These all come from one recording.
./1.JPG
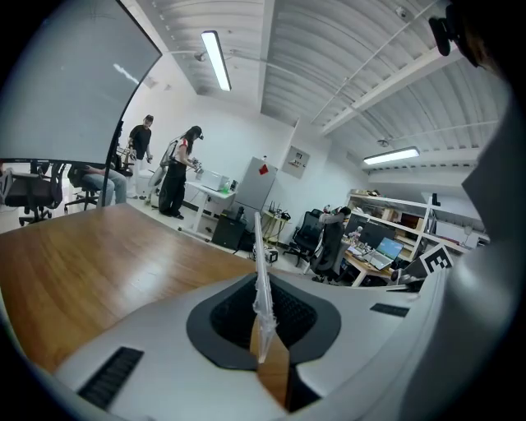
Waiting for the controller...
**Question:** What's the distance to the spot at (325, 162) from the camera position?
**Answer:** 9.2 ft.

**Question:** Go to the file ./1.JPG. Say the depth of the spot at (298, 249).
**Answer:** 9.4 ft.

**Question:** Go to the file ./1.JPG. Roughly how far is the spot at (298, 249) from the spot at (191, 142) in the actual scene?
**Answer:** 10.3 ft.

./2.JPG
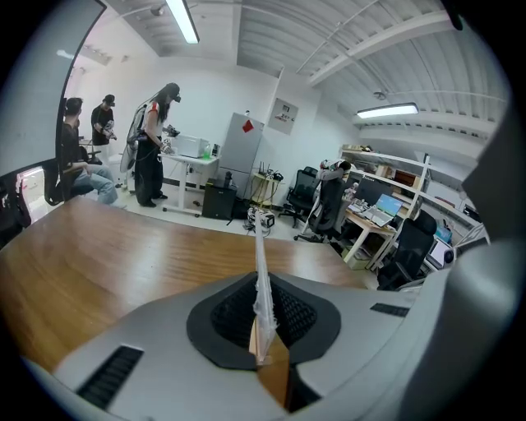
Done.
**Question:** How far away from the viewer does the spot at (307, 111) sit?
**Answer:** 7.0 ft.

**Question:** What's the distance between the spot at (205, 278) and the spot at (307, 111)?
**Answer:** 10.1 ft.

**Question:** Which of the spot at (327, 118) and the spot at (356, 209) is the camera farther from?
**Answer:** The spot at (327, 118).

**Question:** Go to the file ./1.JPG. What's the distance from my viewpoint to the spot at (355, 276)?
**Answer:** 4.4 ft.

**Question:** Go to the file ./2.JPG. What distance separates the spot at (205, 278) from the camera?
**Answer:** 0.7 ft.

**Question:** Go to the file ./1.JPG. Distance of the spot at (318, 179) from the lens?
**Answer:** 9.0 ft.

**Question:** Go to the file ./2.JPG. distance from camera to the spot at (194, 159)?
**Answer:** 4.3 ft.

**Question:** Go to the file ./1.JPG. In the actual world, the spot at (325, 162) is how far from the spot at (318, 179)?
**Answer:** 1.8 ft.

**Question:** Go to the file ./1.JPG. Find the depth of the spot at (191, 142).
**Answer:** 5.7 ft.

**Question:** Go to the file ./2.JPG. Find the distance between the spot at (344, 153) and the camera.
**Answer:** 9.0 ft.

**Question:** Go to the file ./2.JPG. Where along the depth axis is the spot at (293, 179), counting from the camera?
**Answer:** 8.7 ft.

